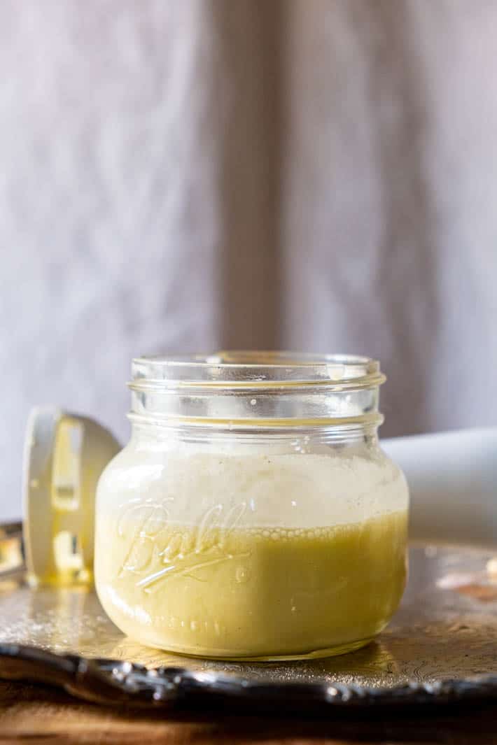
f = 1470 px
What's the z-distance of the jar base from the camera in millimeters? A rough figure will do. 474 millimetres
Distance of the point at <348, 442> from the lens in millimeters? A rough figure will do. 497 millimetres
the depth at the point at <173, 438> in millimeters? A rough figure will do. 494 millimetres
